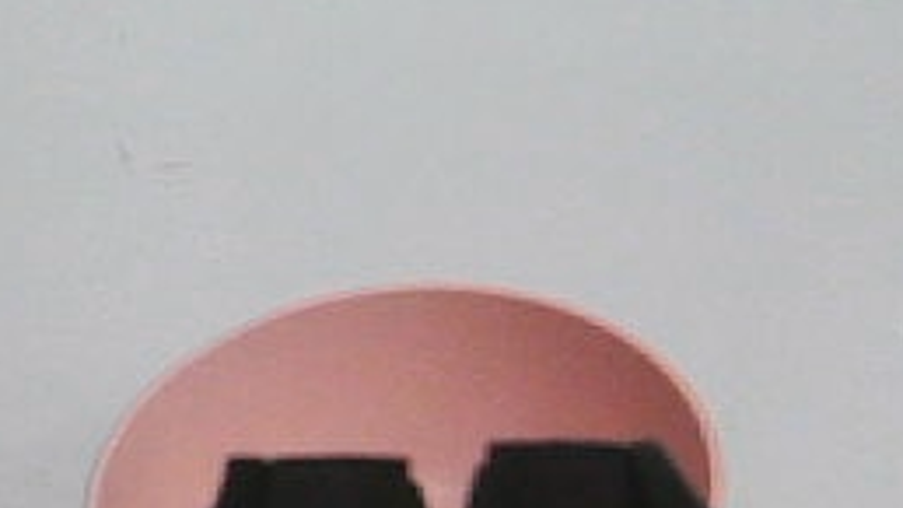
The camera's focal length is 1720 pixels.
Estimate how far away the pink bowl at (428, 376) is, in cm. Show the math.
Physical span ~ 13.6 cm
Opposite edges: (90, 500), (674, 372)
Span in pixels = sqrt((674 - 90)**2 + (500 - 372)**2) = 598 px
Depth = focal length * physical span / span in pixels = 1720 * 13.6 / 598 = 39.1 cm
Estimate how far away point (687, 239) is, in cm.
54.4
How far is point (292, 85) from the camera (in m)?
0.656
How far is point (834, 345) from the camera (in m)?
0.492
